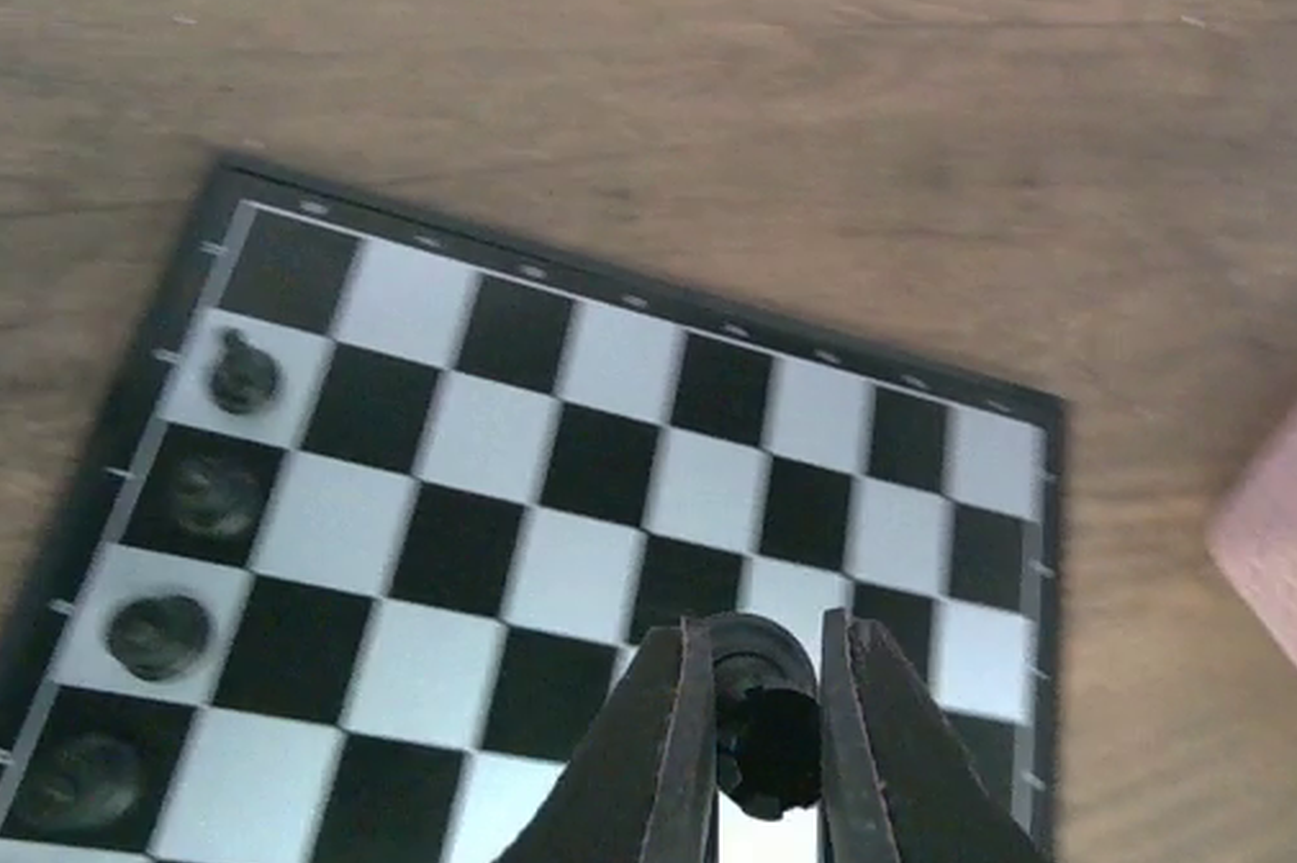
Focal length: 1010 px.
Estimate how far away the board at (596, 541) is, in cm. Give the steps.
Actual size ≈ 28.3 cm
Edges: (50, 541), (1056, 541)
Apparent size = 1056 - 50 = 1006 px
Depth = focal length * actual size / apparent size = 1010 * 28.3 / 1006 = 28.4 cm
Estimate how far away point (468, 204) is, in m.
0.32
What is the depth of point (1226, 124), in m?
0.46
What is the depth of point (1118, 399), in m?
0.38
